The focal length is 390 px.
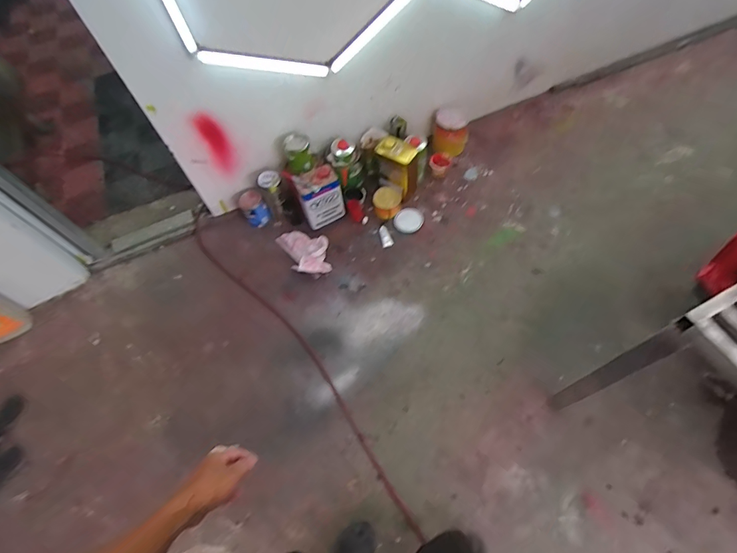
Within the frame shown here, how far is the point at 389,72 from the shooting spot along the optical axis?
1.62 metres

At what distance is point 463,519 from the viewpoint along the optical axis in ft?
3.94

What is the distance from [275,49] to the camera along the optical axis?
142.1 centimetres

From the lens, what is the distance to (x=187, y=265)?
1.78 metres

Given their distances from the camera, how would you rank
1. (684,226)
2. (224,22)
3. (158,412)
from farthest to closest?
(684,226) > (158,412) > (224,22)

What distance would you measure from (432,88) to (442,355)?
119.9 centimetres

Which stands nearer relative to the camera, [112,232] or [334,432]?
[334,432]

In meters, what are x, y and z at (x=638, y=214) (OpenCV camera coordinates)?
(1.153, -0.265, 1.676)

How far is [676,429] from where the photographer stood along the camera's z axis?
128.6 centimetres

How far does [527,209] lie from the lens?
5.683 feet

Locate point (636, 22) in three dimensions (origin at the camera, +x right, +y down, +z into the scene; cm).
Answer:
(136.7, -129.4, 200.3)

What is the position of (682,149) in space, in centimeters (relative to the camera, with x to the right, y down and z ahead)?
(151.9, -61.1, 189.5)

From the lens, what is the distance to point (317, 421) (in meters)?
1.36

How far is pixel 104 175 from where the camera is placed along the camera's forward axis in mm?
2132

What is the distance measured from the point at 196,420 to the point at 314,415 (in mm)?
428

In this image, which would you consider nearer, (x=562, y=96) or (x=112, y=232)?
(x=112, y=232)

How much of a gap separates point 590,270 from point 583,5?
1.23 m

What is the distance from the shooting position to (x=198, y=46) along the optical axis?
1232 millimetres

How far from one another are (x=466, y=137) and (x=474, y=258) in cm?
63.1

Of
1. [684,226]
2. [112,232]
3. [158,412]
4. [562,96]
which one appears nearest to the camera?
[158,412]

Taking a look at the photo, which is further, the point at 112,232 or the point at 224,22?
the point at 112,232

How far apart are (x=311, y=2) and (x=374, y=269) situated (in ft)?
3.26

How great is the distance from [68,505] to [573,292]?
6.774 feet
